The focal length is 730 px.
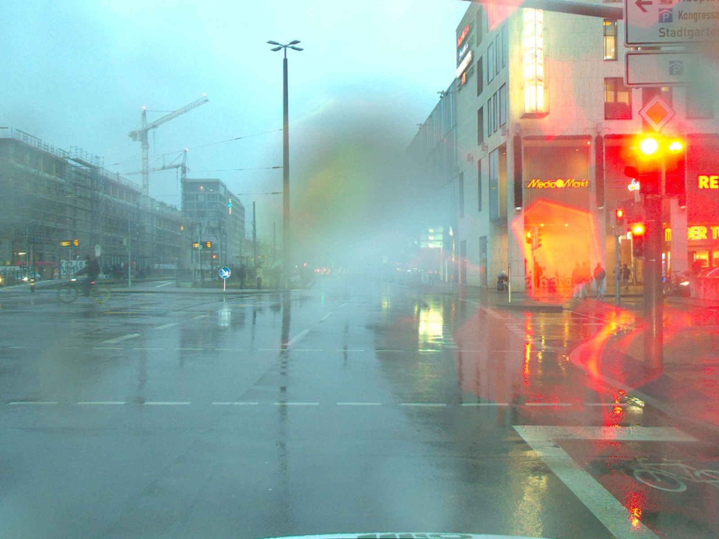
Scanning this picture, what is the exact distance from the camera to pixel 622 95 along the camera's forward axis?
1067 centimetres

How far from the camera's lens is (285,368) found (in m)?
10.5

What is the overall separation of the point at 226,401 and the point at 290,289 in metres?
37.6

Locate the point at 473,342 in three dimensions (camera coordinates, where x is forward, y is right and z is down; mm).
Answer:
(56024, 8860, 5375)

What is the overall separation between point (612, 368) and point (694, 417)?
3.38 metres

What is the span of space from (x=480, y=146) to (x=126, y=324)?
108 ft

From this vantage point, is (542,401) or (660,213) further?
(660,213)

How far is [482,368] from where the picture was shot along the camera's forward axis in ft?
172

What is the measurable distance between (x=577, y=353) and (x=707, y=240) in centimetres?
4317

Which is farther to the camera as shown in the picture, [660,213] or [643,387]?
[660,213]

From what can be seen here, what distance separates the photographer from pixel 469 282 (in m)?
56.4

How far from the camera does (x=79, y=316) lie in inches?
1086

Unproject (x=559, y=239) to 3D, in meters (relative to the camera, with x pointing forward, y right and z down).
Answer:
(51.09, 14.17, -2.03)

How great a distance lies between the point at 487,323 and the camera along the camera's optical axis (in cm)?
5116

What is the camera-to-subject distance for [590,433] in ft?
21.8

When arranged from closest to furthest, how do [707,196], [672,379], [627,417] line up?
1. [627,417]
2. [672,379]
3. [707,196]

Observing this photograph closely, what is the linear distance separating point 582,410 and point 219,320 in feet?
109

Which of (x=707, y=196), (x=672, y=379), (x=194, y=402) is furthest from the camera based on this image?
(x=707, y=196)

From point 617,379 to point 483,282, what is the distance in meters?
44.6

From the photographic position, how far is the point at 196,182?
3888cm

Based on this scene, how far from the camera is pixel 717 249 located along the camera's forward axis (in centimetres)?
5040

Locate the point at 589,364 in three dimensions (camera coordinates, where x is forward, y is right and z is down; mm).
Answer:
(11073, 3533, 1399)

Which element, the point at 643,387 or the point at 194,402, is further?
the point at 643,387
